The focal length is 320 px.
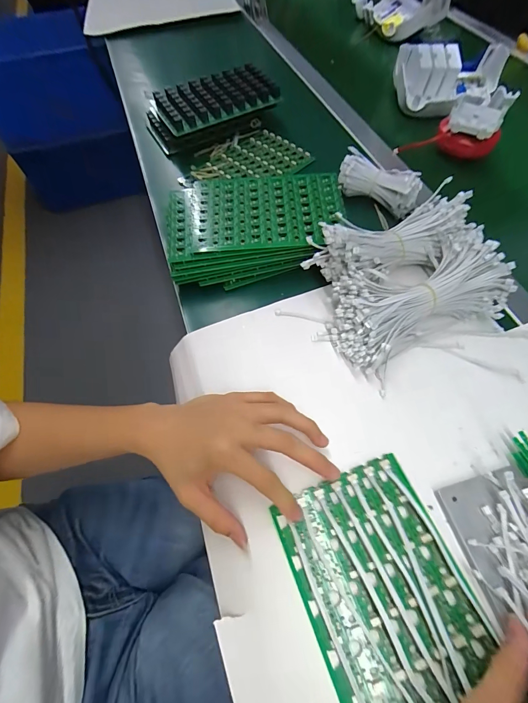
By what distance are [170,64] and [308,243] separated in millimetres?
854

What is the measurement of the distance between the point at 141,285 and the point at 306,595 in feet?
5.84

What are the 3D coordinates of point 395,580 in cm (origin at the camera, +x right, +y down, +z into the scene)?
(10.2, 17.7, 25.0)

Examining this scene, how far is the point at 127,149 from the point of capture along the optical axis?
129.5 cm

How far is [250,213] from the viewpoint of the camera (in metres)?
0.39

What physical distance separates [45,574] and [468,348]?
491 millimetres

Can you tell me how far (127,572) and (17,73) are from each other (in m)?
1.58

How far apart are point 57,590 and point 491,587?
0.38 metres

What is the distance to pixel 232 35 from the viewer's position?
784mm

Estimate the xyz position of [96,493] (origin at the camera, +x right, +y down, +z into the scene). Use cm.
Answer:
(-23.1, 19.5, 44.4)

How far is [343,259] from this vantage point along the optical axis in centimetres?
34.0

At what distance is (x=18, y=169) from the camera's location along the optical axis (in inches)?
58.28

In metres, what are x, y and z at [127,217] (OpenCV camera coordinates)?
(-0.647, -0.634, 1.526)

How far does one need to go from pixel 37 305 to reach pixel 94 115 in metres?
1.07

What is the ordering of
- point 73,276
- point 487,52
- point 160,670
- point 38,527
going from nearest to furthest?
point 160,670, point 38,527, point 487,52, point 73,276

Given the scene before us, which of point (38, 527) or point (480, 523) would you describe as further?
point (38, 527)

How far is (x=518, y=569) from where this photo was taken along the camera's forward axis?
234 millimetres

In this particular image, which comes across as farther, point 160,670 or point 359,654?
point 160,670

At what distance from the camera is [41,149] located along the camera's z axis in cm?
138.7

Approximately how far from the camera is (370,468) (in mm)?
284

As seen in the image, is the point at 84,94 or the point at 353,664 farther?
the point at 84,94

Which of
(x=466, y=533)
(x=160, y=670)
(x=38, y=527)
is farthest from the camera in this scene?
(x=38, y=527)

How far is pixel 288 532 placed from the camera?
268 mm
